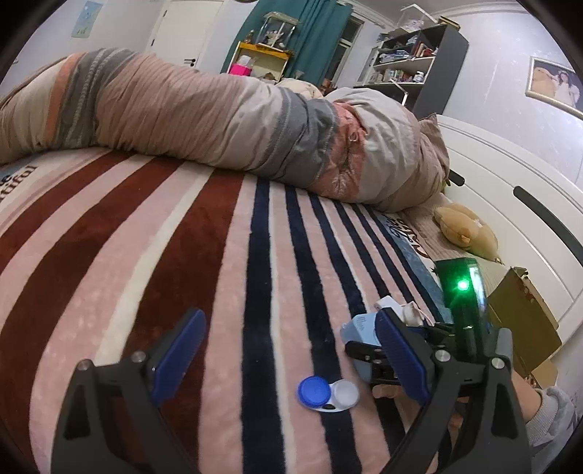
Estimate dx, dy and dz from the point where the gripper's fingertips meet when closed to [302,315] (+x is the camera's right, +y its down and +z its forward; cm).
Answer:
(1.4, 4.5, 11.9)

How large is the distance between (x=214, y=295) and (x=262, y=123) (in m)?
0.37

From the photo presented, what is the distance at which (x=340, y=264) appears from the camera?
1.206 ft

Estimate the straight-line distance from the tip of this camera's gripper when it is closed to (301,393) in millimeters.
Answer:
96

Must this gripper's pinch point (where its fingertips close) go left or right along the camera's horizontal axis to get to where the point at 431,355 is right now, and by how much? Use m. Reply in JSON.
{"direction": "right", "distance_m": 0.056}

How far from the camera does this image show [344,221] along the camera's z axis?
1.714 feet

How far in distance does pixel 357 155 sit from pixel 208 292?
1.593ft

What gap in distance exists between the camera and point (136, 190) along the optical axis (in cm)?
30.3

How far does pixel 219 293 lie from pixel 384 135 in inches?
20.71

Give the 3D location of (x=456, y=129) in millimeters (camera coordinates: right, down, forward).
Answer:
(982, -692, 917)

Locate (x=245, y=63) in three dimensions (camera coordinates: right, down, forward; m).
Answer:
(-0.491, -1.990, 1.798)

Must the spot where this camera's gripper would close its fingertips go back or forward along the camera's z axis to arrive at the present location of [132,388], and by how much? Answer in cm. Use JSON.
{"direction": "back", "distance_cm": 8.4}

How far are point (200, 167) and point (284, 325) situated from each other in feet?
1.34

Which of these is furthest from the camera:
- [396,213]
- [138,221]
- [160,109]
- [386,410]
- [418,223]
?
[396,213]

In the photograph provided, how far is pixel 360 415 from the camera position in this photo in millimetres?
165

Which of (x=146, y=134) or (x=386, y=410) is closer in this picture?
(x=386, y=410)

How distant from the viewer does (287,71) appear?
2080 millimetres

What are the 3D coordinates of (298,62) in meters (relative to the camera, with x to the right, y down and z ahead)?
(0.093, -2.210, 2.018)

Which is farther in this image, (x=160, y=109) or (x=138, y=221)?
(x=160, y=109)

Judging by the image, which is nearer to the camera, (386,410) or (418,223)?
(386,410)

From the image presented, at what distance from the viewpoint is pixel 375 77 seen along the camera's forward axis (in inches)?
69.73

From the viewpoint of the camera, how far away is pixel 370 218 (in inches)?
24.32

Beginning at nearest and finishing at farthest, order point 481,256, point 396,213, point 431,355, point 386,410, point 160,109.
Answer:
point 431,355
point 386,410
point 160,109
point 481,256
point 396,213

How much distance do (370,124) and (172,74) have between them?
48.9cm

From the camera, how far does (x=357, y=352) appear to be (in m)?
0.20

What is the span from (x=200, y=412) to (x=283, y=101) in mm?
558

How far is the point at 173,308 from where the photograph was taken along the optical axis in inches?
7.46
